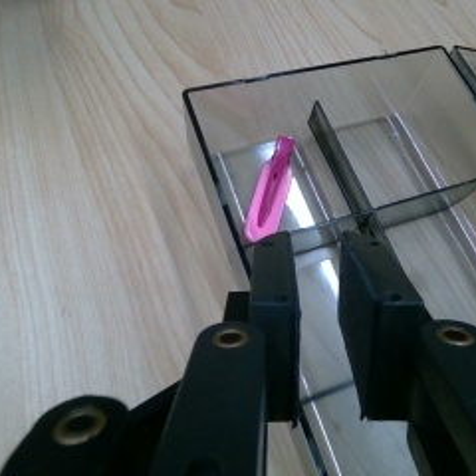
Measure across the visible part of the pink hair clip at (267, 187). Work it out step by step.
True size ≈ 1.5 cm
Edges: (256, 184), (286, 194)
Size in the image = sqrt((286 - 256)^2 + (194 - 184)^2) = 32 px
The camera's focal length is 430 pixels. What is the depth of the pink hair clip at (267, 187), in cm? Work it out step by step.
Depth = focal length * true size / size in the image = 430 * 1.5 / 32 = 20.2 cm
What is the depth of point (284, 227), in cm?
19.6
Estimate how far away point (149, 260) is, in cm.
18.3
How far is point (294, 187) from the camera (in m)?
0.206
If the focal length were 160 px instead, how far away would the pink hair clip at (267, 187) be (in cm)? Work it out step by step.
Depth = focal length * true size / size in the image = 160 * 1.5 / 32 = 7.5 cm
